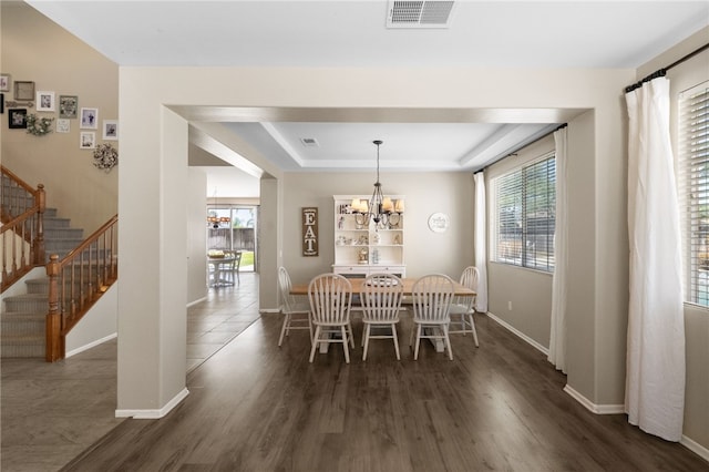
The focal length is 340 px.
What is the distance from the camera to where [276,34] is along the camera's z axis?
2199mm

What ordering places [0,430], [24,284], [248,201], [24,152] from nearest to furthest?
[0,430], [24,284], [24,152], [248,201]

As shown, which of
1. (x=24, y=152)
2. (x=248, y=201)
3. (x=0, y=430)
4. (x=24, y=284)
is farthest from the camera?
(x=248, y=201)

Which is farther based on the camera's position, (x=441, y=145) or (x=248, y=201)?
(x=248, y=201)

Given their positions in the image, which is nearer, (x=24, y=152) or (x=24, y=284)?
(x=24, y=284)

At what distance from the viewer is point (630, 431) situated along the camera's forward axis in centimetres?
235

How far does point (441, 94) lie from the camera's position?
2619mm

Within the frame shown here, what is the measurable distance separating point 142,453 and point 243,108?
2446 millimetres

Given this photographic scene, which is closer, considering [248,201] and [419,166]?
[419,166]

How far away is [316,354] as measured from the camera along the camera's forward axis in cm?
396

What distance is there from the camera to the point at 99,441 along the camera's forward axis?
7.40ft

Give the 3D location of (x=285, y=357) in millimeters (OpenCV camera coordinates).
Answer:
(-777, 1361, 3842)

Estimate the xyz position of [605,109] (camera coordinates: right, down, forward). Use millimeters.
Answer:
(1925, -973, 2627)

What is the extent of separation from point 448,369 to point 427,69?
2778mm

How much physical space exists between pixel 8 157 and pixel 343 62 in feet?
20.2

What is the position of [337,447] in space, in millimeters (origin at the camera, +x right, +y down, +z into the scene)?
(-109, 1346, 2184)

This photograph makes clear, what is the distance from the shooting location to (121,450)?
217 cm

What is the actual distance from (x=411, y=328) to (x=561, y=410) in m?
2.46

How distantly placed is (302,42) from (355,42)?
348mm

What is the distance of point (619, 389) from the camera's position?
261 cm

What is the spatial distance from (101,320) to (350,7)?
4760 mm

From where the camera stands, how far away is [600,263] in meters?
2.60

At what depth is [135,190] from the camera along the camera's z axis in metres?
2.56
